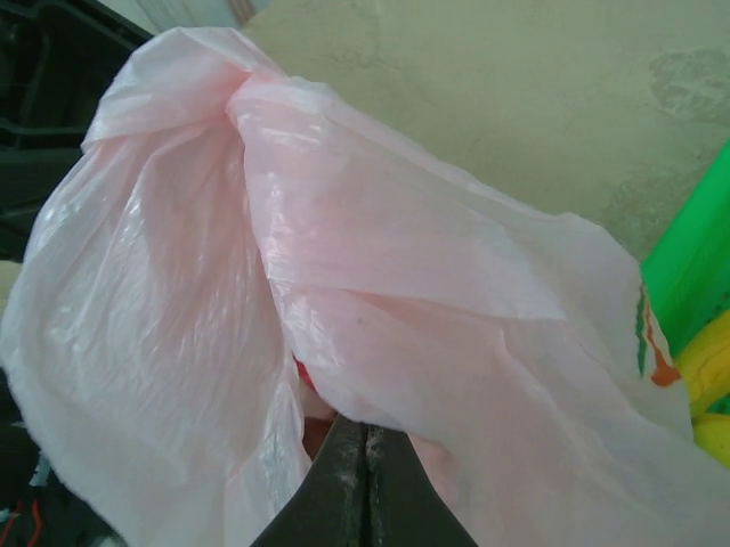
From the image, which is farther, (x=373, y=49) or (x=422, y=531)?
(x=373, y=49)

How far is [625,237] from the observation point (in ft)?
1.08

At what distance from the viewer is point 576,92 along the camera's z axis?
398 millimetres

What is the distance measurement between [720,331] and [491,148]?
222mm

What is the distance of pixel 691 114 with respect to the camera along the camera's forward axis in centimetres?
36.0

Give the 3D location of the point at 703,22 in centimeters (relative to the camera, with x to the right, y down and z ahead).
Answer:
(30.4, -22.2, 39.8)

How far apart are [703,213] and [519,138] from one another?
0.626 ft

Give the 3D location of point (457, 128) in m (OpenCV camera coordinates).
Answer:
(0.088, -0.132, 0.413)

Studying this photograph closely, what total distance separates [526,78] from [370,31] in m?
0.19

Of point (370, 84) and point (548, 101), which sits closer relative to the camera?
point (548, 101)

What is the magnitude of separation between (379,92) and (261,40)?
0.20 metres

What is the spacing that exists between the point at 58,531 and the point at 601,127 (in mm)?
528

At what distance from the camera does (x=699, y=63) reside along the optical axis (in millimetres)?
380

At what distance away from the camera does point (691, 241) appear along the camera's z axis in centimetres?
22.2

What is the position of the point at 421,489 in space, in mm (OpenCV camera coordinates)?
(8, 30, 62)

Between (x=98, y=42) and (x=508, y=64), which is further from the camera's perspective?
(x=508, y=64)

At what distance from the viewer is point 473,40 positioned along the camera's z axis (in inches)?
18.07

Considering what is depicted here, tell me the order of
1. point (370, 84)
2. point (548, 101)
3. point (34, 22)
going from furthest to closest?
point (370, 84), point (548, 101), point (34, 22)

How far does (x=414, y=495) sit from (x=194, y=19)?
2.265ft

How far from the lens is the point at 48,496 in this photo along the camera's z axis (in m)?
0.34

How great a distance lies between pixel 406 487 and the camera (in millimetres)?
63

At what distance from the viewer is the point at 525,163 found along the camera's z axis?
379 millimetres

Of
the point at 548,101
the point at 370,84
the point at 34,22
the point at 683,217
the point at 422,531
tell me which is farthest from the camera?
the point at 370,84
